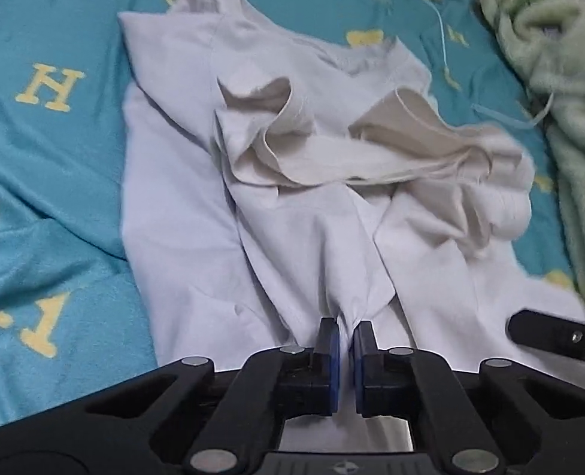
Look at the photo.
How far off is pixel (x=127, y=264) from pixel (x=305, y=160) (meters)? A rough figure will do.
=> Roughly 0.10 meters in a straight line.
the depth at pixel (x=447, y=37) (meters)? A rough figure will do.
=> 0.67 meters or so.
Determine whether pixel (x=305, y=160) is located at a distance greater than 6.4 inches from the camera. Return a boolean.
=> True
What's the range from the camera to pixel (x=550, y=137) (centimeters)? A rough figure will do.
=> Somewhere near 53 centimeters.
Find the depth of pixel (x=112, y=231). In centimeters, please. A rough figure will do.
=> About 22 centimeters.
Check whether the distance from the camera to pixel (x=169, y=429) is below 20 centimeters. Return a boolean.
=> True
